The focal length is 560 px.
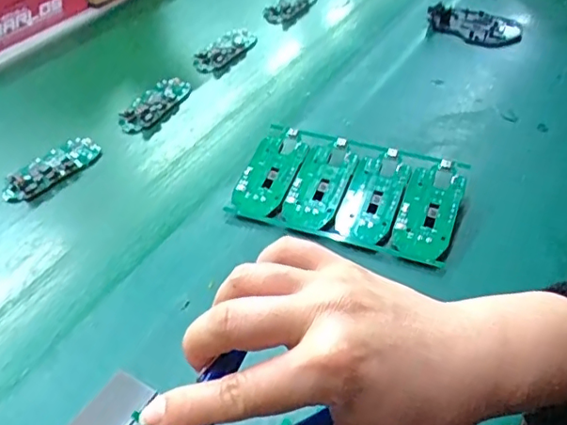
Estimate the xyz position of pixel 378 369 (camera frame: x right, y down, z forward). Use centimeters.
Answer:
(3.5, 5.8, 20.6)

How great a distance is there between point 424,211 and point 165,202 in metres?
0.233

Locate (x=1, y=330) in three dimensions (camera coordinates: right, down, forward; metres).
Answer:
(-0.209, 0.088, 0.425)

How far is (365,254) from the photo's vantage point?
0.445 meters

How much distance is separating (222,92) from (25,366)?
358 mm

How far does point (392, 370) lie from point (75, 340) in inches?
10.96

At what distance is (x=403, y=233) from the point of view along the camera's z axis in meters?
0.446

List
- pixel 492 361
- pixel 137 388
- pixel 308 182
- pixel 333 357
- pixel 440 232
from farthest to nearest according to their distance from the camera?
pixel 308 182, pixel 440 232, pixel 137 388, pixel 492 361, pixel 333 357

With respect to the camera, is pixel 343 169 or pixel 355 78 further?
pixel 355 78

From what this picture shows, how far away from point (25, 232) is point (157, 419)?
1.088ft

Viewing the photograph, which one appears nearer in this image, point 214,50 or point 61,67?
point 214,50

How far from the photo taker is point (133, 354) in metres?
0.392

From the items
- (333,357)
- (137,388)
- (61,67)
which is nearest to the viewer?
(333,357)

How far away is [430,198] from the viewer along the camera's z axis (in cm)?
46.4

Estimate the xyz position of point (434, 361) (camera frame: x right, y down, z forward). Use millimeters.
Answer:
(59, 58, 215)

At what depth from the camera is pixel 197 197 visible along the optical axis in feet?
1.678

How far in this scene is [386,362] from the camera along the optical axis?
208 mm

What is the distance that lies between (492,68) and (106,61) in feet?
1.626

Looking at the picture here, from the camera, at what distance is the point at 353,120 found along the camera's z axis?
1.834ft

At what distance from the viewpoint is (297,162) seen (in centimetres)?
50.1

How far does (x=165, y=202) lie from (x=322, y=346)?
1.116 feet

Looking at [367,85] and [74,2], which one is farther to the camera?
[74,2]

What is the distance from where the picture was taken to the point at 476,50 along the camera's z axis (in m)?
0.644
